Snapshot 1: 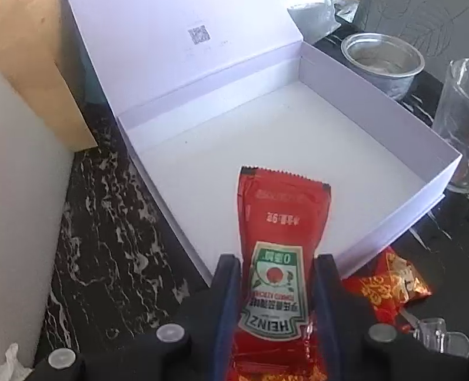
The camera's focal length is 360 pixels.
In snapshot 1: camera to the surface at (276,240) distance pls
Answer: 4.9 inches
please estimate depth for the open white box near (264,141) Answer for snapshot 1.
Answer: 14.4 inches
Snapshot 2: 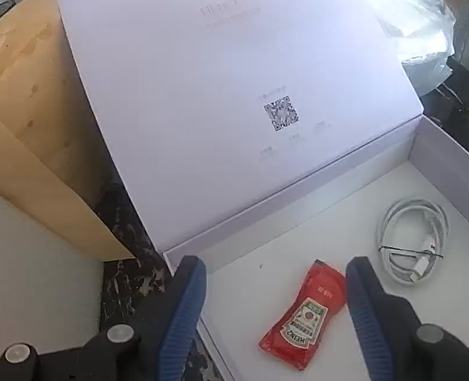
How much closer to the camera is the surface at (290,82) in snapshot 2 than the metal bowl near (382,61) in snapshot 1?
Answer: 6.9 inches
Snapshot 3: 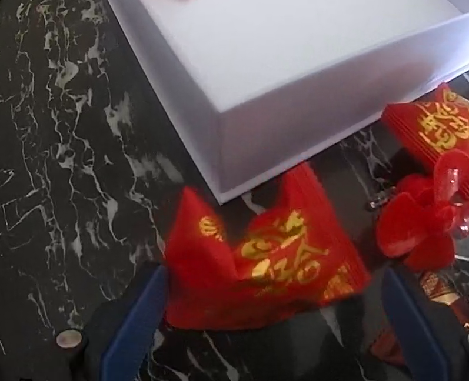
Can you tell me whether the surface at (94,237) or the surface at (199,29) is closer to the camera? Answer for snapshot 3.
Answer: the surface at (94,237)
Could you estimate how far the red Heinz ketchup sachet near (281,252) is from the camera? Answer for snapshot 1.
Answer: 4.8 inches
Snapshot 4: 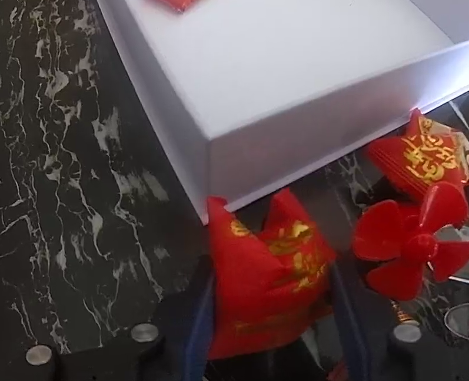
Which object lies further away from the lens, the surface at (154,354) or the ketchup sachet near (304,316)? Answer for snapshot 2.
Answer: the ketchup sachet near (304,316)
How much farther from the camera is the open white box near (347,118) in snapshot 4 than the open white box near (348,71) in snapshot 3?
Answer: 1.0 inches
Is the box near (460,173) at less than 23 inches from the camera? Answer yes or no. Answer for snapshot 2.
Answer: yes
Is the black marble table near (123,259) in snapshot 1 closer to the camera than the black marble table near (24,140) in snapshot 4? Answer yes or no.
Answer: no
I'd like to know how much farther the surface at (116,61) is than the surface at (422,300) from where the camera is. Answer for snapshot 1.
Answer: 3.0 inches
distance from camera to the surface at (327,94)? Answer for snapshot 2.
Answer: 9.5 inches
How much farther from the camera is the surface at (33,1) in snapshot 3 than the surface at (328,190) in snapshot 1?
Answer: 2.9 inches
